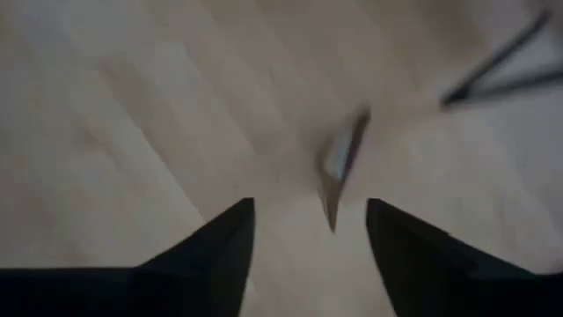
Query: Along the viewing direction, how far away is the spot at column 187, row 91? [centimeters] No need to be exact.
Result: Roughly 29 cm.
Query: How far is it from the spot at column 344, row 262 over to the spot at column 163, row 162? [centimeters] No need to be exact.
Result: Roughly 22 cm.
Query: So how far away from us is the spot at column 163, row 162 in this picture? [centimeters] No need to be exact.
Result: Roughly 30 cm.
Query: the depth at the spot at column 288, row 69? [centimeters] No need to be exact.
Result: Roughly 29 cm.
Query: Has the spot at column 344, row 262 got more than 60 cm of space between it and the camera? True or false?
Result: False.
